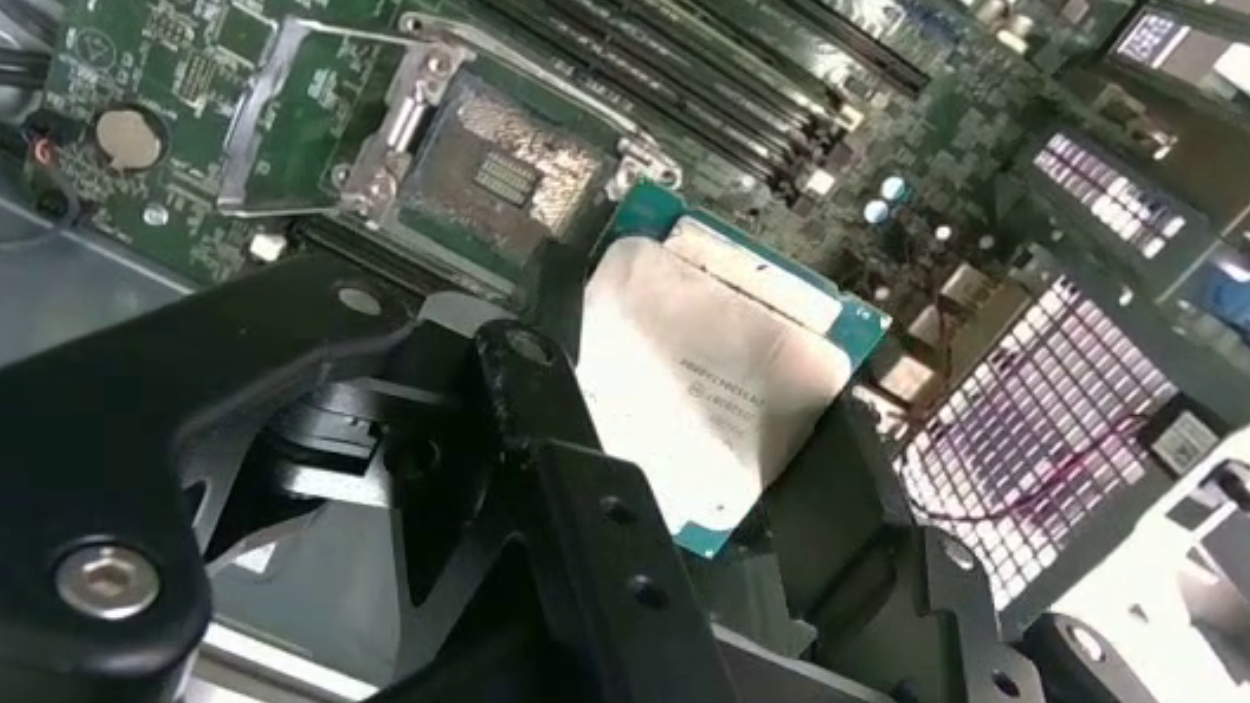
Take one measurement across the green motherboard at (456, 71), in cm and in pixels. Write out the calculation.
Real size ~ 32.6 cm
Endpoints: (53, 71), (1059, 71)
Size in pixels = 1059 - 53 = 1006 px
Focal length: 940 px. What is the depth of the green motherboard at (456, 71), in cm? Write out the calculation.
Distance from the camera = focal length * real size / size in pixels = 940 * 32.6 / 1006 = 30.5 cm
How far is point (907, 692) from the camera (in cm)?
9.9
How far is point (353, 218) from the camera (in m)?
0.327
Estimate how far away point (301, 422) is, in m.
0.104
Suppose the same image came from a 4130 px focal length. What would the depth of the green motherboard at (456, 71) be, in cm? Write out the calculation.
Distance from the camera = focal length * real size / size in pixels = 4130 * 32.6 / 1006 = 133.8 cm
